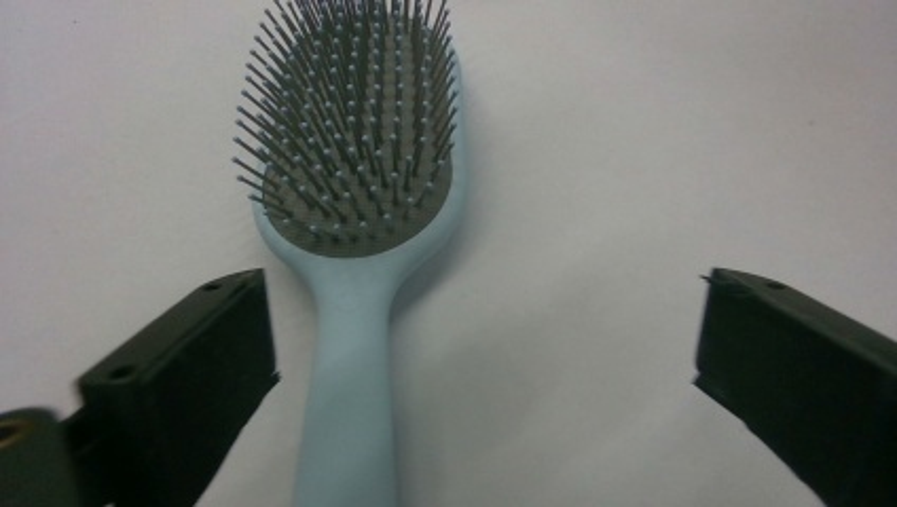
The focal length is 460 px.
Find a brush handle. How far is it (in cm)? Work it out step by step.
Location: (348, 453)
Edge pixels: (309, 395), (390, 395)
Apparent span = 390 - 309 = 81 px
Real span ≈ 2.2 cm
Depth = focal length · real span / apparent span = 460 · 2.2 / 81 = 12.5 cm
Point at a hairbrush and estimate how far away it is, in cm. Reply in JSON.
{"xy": [350, 138], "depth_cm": 12.7}
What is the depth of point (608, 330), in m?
0.144
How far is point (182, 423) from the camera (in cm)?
6.4
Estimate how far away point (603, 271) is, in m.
0.152
